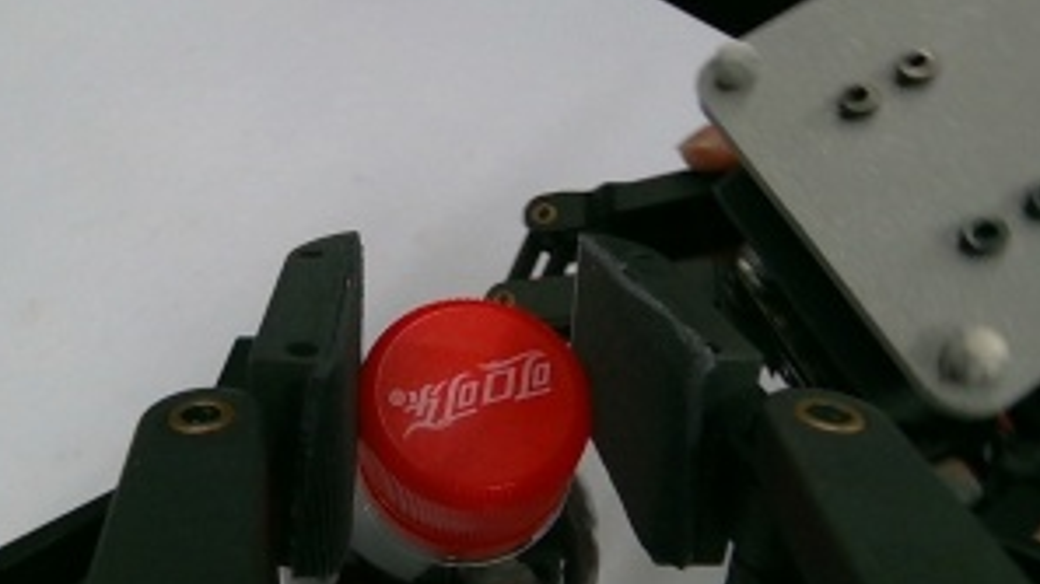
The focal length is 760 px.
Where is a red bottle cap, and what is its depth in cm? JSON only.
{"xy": [474, 407], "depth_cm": 9.7}
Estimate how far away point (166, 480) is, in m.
0.06
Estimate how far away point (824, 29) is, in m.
0.12
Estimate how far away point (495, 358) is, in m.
0.10
